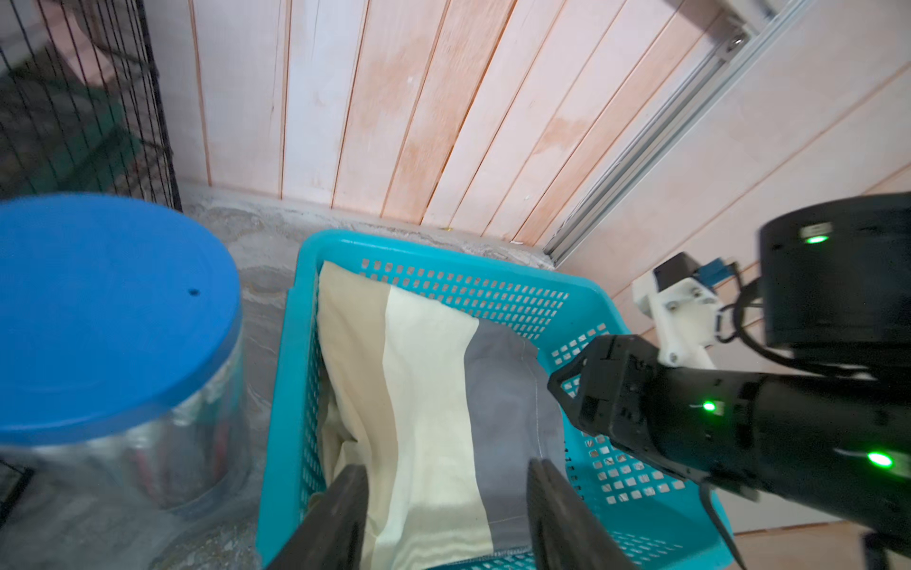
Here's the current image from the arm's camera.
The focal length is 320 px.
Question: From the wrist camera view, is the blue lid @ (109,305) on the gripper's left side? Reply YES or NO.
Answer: YES

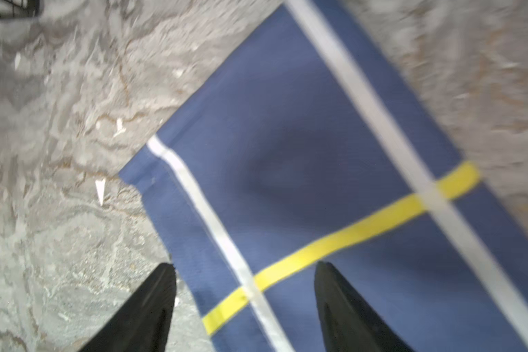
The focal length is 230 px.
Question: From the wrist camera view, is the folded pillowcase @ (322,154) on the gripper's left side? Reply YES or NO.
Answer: NO

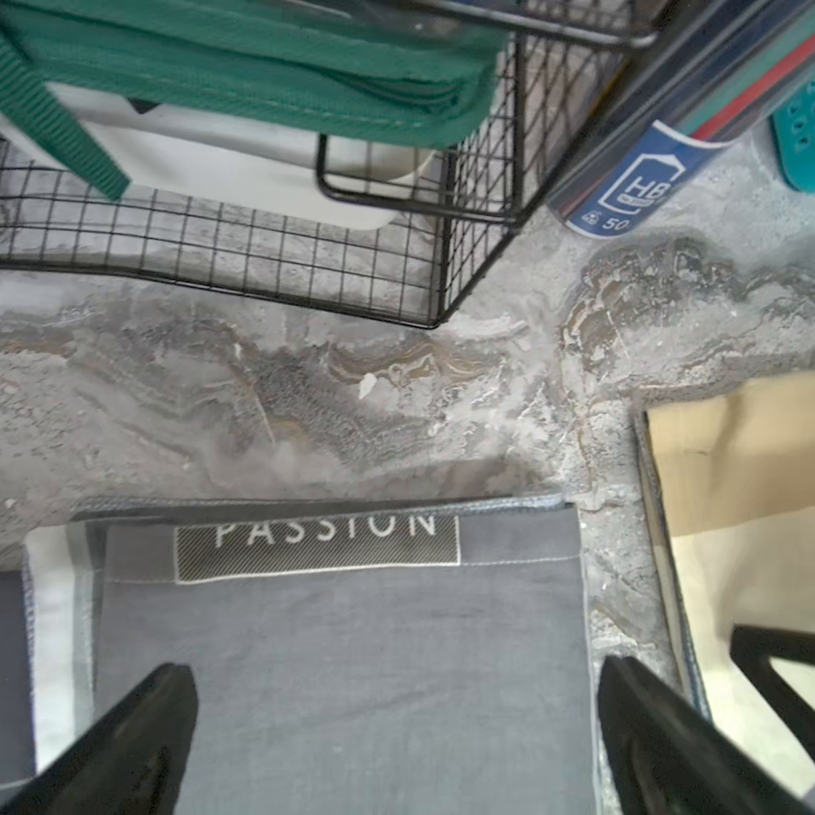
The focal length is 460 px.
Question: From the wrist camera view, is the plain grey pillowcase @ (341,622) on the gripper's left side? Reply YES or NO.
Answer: YES

